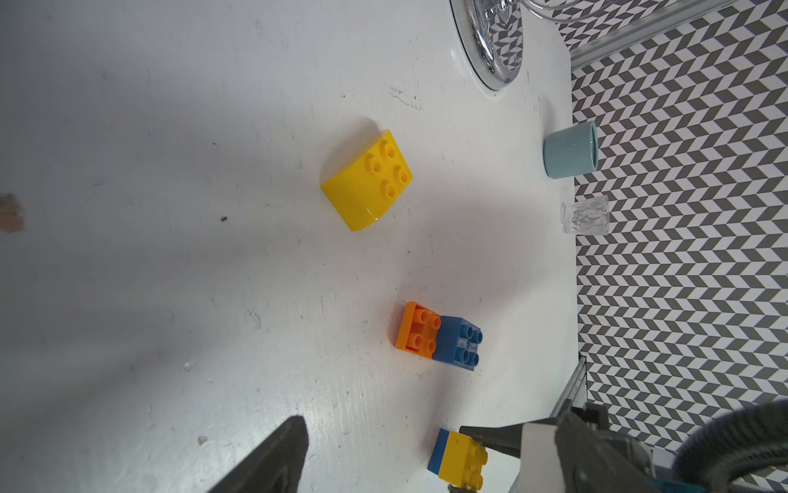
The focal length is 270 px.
Prompt: Distance the end effector must still advance to draw level with the orange brick at 416,325?
Response: approx. 3.8 in

